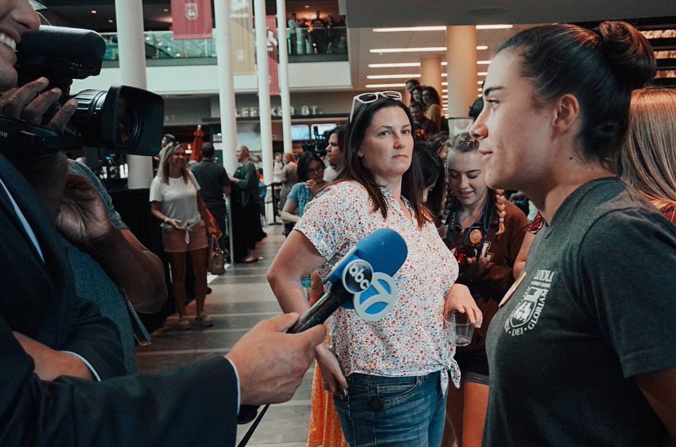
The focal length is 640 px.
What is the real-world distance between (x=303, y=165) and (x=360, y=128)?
14.2 ft

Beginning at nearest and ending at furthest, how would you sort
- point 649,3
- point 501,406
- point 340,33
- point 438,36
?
point 501,406
point 649,3
point 438,36
point 340,33

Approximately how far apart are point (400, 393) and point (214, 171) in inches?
287

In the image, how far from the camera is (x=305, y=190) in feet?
21.7

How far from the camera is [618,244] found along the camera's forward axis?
3.54 feet

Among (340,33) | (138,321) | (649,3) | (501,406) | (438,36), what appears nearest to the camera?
(501,406)

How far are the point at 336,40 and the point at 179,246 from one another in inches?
819

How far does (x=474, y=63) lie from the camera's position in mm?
11242

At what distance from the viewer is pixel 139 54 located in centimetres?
657

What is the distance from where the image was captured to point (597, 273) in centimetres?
109

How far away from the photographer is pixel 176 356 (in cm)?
543

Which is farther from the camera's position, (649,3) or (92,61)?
(649,3)

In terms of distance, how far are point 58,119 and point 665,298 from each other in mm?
1092

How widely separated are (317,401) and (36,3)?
1870 millimetres

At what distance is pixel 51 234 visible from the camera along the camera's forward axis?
1025 mm

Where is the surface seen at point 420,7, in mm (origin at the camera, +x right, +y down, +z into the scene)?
(815, -2136, 6328)

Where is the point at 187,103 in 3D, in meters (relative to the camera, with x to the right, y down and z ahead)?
(-6.85, -5.46, 29.16)

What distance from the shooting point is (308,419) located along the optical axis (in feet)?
14.1

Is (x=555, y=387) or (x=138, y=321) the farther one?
(x=138, y=321)

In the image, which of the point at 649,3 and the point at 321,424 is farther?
the point at 649,3

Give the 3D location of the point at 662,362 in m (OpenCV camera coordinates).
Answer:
(0.52, 0.22, 1.02)

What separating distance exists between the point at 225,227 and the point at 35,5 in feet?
29.4

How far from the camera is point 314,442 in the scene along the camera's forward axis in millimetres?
2828
